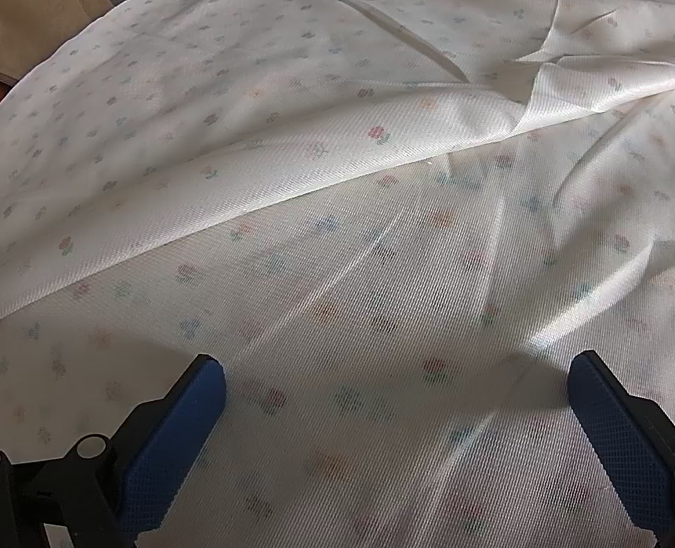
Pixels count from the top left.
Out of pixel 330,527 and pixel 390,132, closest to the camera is pixel 330,527.
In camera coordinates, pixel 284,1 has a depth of twenty-six centimetres.
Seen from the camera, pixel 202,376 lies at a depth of eleven centimetres.
